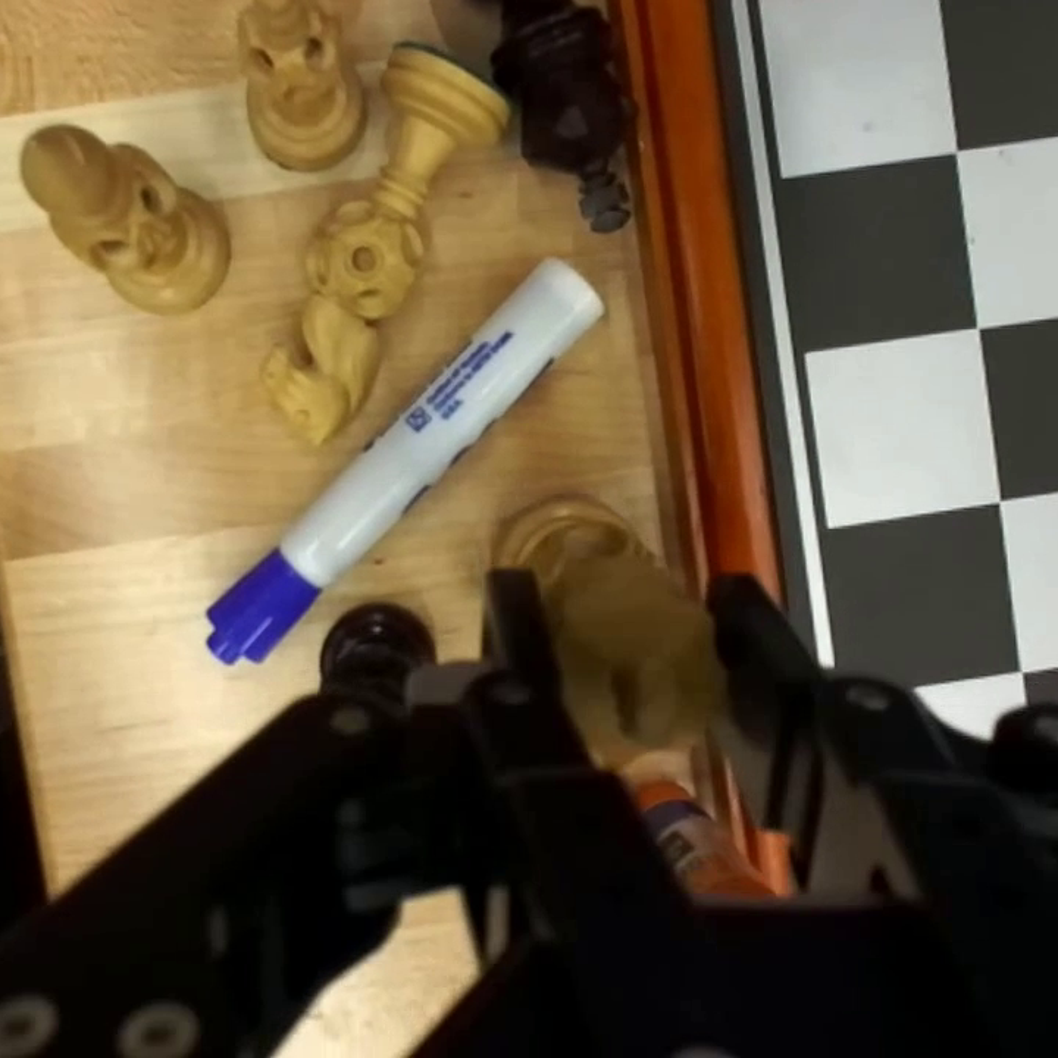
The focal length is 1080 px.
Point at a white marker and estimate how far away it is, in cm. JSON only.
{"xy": [437, 426], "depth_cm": 24.1}
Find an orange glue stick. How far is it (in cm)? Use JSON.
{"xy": [700, 838], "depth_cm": 23.8}
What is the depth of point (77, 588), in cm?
26.2
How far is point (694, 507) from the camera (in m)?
0.249
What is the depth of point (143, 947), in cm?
8.6
